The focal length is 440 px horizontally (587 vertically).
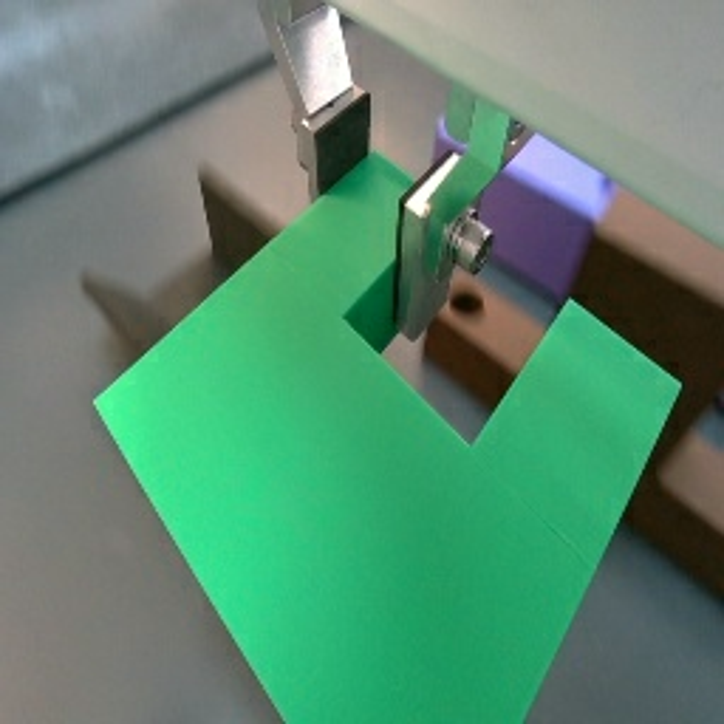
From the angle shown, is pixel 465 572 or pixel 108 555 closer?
pixel 465 572

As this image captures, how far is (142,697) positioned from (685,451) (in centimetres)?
24.3

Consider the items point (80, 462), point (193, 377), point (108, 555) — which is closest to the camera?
point (193, 377)

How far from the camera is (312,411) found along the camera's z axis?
4.22 inches

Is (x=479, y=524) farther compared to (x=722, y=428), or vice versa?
(x=722, y=428)

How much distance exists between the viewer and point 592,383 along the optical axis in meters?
0.109

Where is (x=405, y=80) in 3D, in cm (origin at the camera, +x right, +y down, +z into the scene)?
(5.2, -21.1, 43.8)

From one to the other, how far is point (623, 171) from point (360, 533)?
0.069 meters

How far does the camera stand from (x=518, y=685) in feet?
0.270

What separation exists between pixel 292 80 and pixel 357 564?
0.098 m

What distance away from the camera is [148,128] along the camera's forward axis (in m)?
0.381

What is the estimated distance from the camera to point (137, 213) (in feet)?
1.058

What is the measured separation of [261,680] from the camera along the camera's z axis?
0.084 metres

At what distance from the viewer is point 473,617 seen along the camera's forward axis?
8.7 centimetres

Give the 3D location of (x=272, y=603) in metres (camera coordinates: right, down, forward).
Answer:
(-0.016, 0.037, 0.089)

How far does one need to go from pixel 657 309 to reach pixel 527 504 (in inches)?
3.93

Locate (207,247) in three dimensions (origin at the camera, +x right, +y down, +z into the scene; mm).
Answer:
(-101, -59, 305)

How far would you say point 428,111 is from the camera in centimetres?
40.8

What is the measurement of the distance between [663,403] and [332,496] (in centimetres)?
8.2

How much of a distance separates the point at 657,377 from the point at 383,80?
0.393 m

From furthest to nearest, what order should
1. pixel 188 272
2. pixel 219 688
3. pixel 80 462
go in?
pixel 188 272, pixel 80 462, pixel 219 688

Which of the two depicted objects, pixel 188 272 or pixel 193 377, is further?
pixel 188 272

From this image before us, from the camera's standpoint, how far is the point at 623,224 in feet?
0.523
